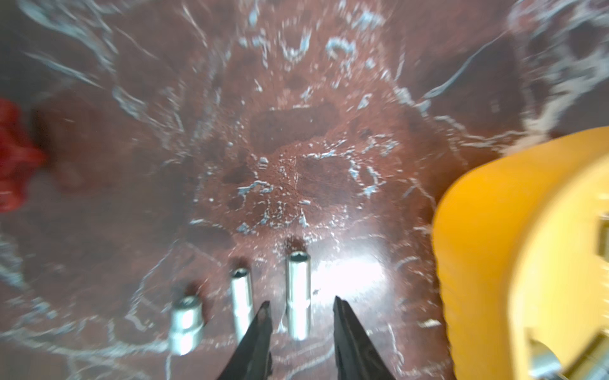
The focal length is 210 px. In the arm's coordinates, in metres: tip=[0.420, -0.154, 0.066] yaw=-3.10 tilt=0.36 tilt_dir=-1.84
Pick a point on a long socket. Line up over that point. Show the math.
Long socket: pixel (298, 293)
Going straight down, the gripper lands at: (298, 274)
Error right in the image ≈ 0.000 m
Error up in the image ≈ -0.012 m
Image right, in the arm's axes = (cos(yaw), sin(yaw)) = (cos(-3.10), sin(-3.10)) = (-0.999, -0.042)
Image up, in the arm's axes = (-sin(yaw), cos(yaw)) = (0.042, -0.999)
Move = error right × image right + error up × image up = 0.000 × (-0.999, -0.042) + (-0.012) × (0.042, -0.999) = (-0.001, 0.012) m
New position = tip + move = (0.420, -0.154) + (-0.001, 0.012) = (0.419, -0.142) m
Distance to move = √((-0.001)² + 0.012²) = 0.012 m
Lined up already (within 0.02 m)? 0.012 < 0.02, so yes
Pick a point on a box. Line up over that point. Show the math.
Box: pixel (494, 246)
Going straight down, the gripper lands at: (298, 274)
Error right in the image ≈ 0.077 m
Error up in the image ≈ 0.028 m
Image right, in the arm's axes = (cos(yaw), sin(yaw)) = (cos(-3.10), sin(-3.10)) = (-0.999, -0.042)
Image up, in the arm's axes = (-sin(yaw), cos(yaw)) = (0.042, -0.999)
Move = error right × image right + error up × image up = 0.077 × (-0.999, -0.042) + 0.028 × (0.042, -0.999) = (-0.076, -0.031) m
New position = tip + move = (0.420, -0.154) + (-0.076, -0.031) = (0.344, -0.185) m
Distance to move = √((-0.076)² + (-0.031)²) = 0.082 m
Lined up already (within 0.02 m)? 0.082 ≥ 0.02, so no
